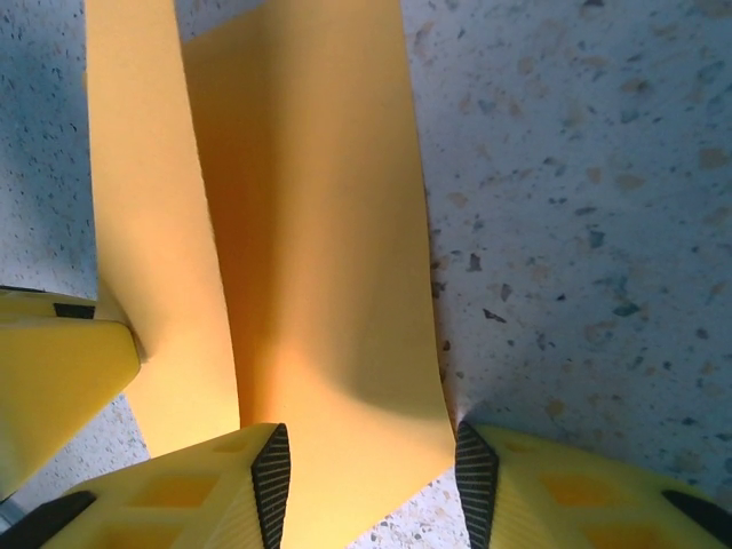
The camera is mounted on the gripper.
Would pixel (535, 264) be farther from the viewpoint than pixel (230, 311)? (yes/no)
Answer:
No.
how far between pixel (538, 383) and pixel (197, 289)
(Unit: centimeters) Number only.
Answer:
7.4
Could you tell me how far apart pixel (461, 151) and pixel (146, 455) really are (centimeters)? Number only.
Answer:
19.2
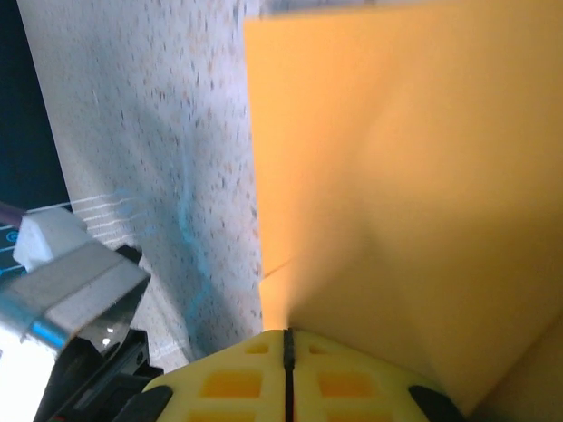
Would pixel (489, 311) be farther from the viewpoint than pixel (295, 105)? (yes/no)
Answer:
No.
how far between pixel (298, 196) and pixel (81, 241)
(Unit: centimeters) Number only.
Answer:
8.9
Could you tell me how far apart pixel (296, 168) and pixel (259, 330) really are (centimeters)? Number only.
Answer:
6.6
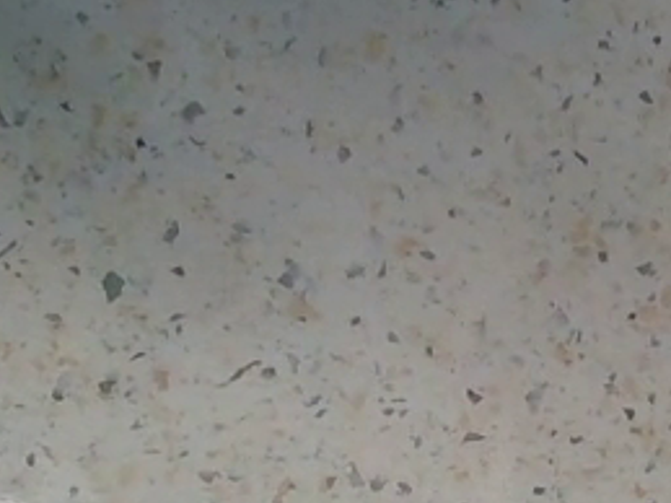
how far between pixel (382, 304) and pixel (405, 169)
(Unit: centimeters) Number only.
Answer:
2.2
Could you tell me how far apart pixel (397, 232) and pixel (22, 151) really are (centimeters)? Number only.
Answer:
5.9
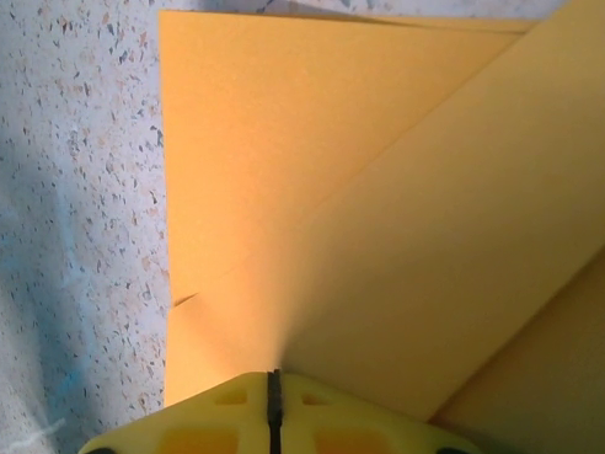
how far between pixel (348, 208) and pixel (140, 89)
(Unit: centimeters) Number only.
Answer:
6.3
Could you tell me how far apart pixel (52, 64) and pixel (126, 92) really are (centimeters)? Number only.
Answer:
4.2
